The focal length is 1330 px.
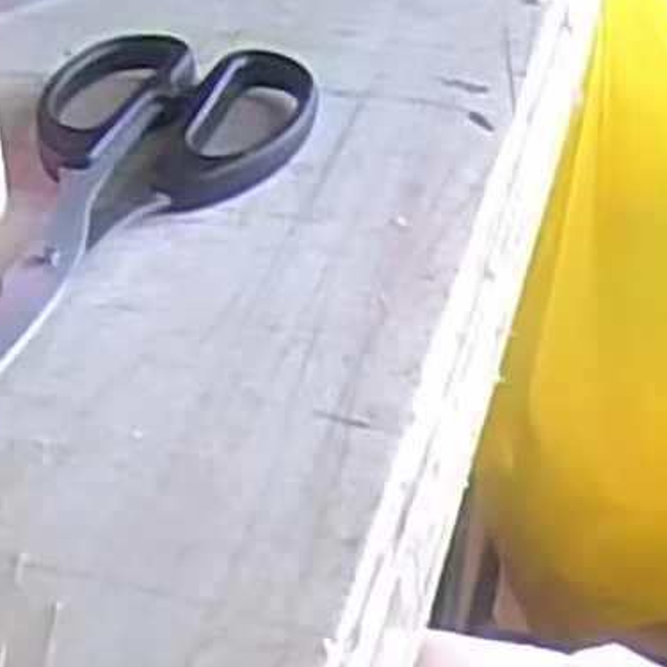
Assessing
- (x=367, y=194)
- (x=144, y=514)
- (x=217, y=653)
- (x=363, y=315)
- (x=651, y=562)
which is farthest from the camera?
(x=651, y=562)

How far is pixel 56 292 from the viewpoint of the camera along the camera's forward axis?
29.0 centimetres

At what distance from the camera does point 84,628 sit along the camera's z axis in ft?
0.731

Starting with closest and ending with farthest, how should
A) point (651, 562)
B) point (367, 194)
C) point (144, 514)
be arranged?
point (144, 514)
point (367, 194)
point (651, 562)

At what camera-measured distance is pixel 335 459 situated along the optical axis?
254 mm

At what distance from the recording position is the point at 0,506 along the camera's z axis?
244 mm

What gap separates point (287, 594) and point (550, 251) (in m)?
0.394

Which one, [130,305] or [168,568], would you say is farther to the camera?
[130,305]

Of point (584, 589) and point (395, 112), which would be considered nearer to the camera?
point (395, 112)

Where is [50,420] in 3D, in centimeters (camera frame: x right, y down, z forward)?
(-5.5, 1.7, 26.2)

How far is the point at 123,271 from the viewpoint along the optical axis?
298mm

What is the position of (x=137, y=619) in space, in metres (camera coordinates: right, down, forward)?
(-0.033, 0.049, 0.224)

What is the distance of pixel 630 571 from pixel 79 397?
415mm

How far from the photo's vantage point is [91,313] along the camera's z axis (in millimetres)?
288

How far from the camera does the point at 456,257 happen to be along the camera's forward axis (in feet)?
1.010

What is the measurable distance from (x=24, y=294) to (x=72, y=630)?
91 millimetres

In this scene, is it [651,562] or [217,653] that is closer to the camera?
[217,653]

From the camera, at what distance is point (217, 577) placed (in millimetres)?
231

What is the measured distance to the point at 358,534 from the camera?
0.787 ft

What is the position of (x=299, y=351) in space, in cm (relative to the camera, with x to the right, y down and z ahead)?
(-0.7, 0.4, 27.8)

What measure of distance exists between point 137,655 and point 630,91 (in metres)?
0.362
